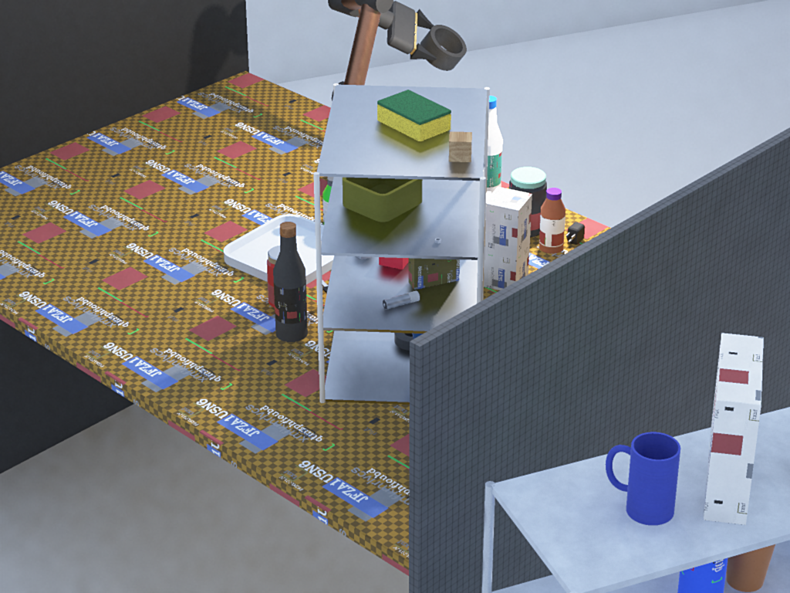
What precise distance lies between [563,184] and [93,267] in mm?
2283

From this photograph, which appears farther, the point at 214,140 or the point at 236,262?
the point at 214,140

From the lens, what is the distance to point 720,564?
256.4 centimetres

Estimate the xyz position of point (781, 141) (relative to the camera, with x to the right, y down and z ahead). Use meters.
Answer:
(0.671, -0.268, 3.104)

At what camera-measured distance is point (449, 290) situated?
10.445 feet

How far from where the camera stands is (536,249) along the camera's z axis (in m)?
3.62

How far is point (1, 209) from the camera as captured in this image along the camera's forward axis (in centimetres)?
376.6

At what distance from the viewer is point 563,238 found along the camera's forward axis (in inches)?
141.93

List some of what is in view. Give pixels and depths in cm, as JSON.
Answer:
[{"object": "sponge", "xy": [413, 115], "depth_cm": 302.3}, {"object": "cube", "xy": [460, 147], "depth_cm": 294.4}]

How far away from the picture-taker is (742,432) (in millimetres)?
2394

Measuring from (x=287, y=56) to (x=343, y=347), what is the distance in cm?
298.4

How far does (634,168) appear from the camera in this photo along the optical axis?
561.7cm

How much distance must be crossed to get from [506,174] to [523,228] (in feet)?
7.14

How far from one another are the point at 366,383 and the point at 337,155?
1.475ft

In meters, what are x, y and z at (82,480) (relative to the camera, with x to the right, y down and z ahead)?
(-0.742, 0.436, 4.243)

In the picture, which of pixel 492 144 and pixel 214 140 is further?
pixel 214 140

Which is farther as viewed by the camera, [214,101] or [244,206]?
[214,101]

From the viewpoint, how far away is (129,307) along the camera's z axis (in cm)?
343.0
